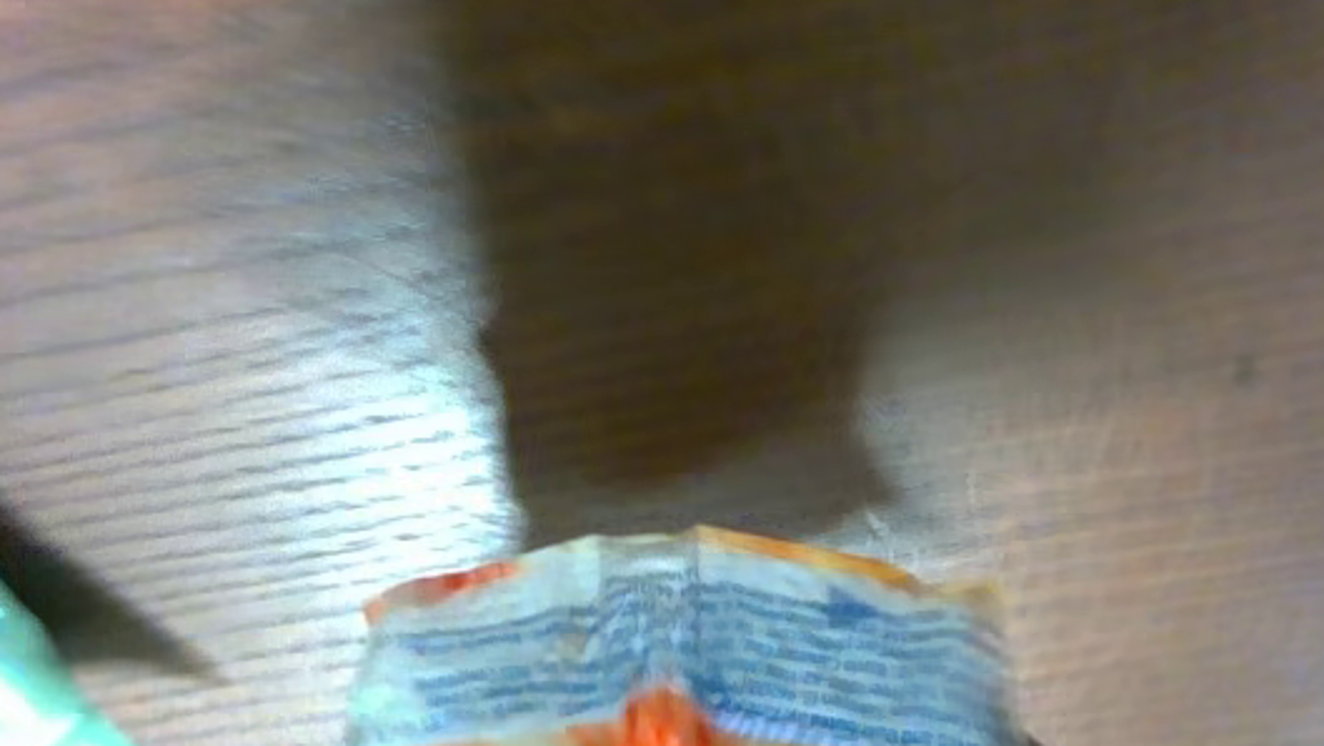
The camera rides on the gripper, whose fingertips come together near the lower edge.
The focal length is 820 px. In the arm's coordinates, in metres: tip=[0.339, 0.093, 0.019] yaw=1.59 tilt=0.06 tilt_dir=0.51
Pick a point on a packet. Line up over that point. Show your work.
Packet: pixel (697, 709)
Spot straight below the gripper: (652, 571)
Offset right in the image ≈ 0.002 m
Offset up in the image ≈ 0.026 m (as if seen from straight overhead; perspective puts the point's pixel below the landing spot)
Image right, in the arm's axes = (cos(yaw), sin(yaw)) = (cos(1.59), sin(1.59)) = (-0.019, 1.000)
Image up, in the arm's axes = (-sin(yaw), cos(yaw)) = (-1.000, -0.019)
Move = offset right × image right + offset up × image up = 0.002 × (-0.019, 1.000) + 0.026 × (-1.000, -0.019) = (-0.026, 0.002) m
Goal = tip + move = (0.339, 0.093) + (-0.026, 0.002) = (0.313, 0.095) m
Distance to move = √((-0.026)² + 0.002²) = 0.026 m
Lined up before the move (within 0.02 m)? 0.026 ≥ 0.02, so no
